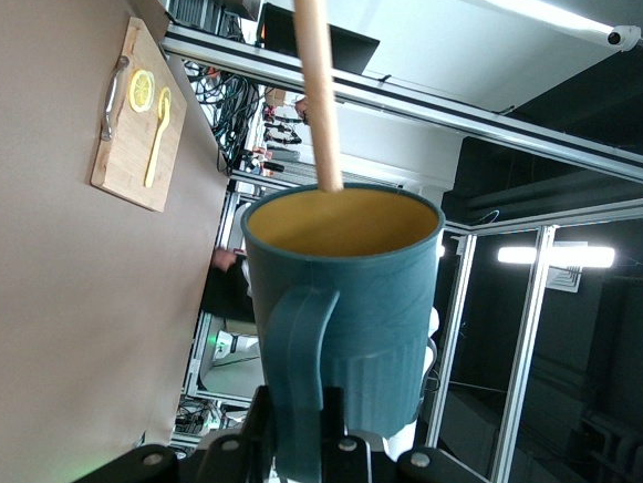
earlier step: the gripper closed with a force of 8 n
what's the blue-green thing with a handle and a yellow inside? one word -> mug
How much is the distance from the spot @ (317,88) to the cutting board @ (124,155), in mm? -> The real-world distance between the spot @ (317,88) and the cutting board @ (124,155) is approximately 567 mm.
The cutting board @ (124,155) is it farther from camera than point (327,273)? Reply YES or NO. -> YES
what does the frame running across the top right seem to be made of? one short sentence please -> it looks like it's made of metal.
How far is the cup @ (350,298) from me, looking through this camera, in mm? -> The estimated depth of the cup @ (350,298) from the camera is 138 mm.
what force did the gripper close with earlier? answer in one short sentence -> it closed with a force of 8 n.
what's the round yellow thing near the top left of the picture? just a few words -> a lemon slice
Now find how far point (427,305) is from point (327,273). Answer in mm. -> The straight-line distance between point (327,273) and point (427,305) is 49 mm.
